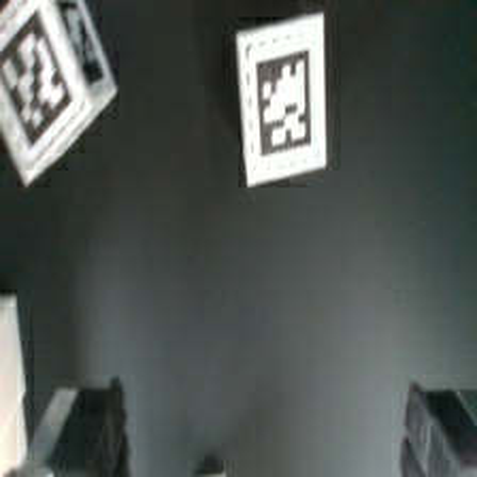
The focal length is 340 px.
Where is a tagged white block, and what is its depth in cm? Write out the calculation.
Pixel: (282, 86)
Opposite edges: (242, 101), (325, 96)
Apparent size = √((325 − 242)² + (101 − 96)²) = 83 px
Real size ≈ 3.1 cm
Depth = focal length × real size ÷ apparent size = 340 × 3.1 ÷ 83 = 12.7 cm
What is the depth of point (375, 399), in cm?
18.9
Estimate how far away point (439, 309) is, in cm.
18.1
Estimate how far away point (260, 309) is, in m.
0.17
